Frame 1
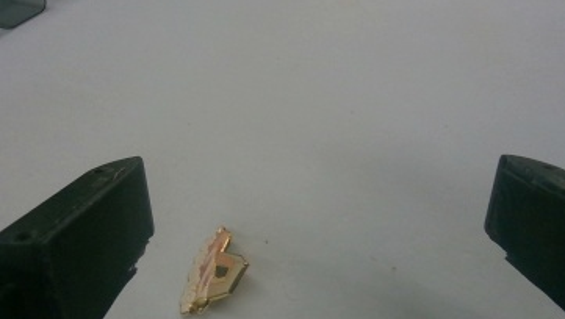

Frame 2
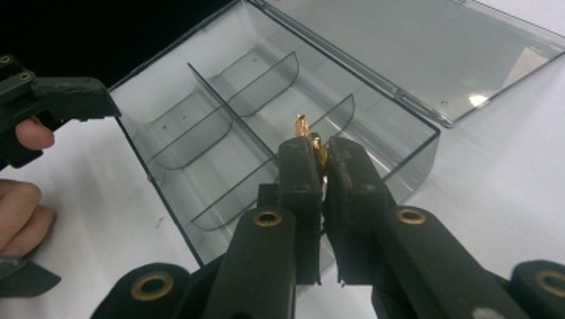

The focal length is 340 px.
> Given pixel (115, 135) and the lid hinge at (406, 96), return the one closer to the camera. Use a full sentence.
Out of pixel (115, 135) and the lid hinge at (406, 96), closest to the camera is the lid hinge at (406, 96).
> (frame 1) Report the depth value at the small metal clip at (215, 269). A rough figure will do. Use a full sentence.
The distance between the camera and the small metal clip at (215, 269) comes out to 14 centimetres.
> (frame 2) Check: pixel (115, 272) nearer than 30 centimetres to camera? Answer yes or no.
yes
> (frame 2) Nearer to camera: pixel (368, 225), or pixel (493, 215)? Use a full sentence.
Looking at pixel (368, 225) and pixel (493, 215), the camera sits closer to pixel (368, 225).
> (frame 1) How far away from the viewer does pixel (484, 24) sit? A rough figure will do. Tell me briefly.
The z-distance from the camera to pixel (484, 24) is 23 centimetres.
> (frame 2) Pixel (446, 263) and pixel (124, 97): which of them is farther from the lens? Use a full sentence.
In terms of distance to the camera, between pixel (446, 263) and pixel (124, 97) the larger belongs to pixel (124, 97).
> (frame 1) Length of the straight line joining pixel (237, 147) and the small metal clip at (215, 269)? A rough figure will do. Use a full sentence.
The Euclidean distance from pixel (237, 147) to the small metal clip at (215, 269) measures 7 centimetres.
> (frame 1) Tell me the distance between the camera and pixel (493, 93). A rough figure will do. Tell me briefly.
Pixel (493, 93) appears at a camera distance of 18 centimetres.
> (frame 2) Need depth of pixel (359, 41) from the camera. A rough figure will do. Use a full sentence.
From the look of it, pixel (359, 41) is 26 centimetres from the camera.
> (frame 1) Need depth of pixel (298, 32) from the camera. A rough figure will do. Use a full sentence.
Relative to the camera, pixel (298, 32) sits at a depth of 26 centimetres.
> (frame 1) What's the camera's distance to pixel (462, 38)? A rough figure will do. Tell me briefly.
The camera sees pixel (462, 38) at a depth of 22 centimetres.
